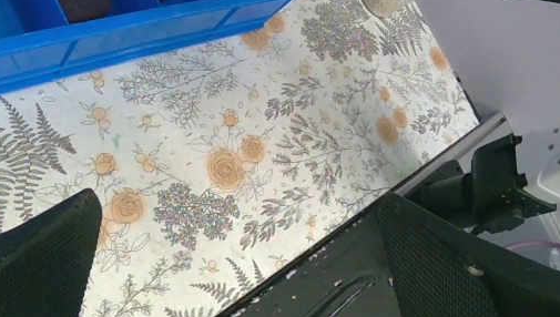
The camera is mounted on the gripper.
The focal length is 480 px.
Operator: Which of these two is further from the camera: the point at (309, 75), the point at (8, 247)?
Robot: point at (309, 75)
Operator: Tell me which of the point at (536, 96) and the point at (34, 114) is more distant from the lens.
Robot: point at (536, 96)
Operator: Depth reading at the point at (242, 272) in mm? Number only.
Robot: 432
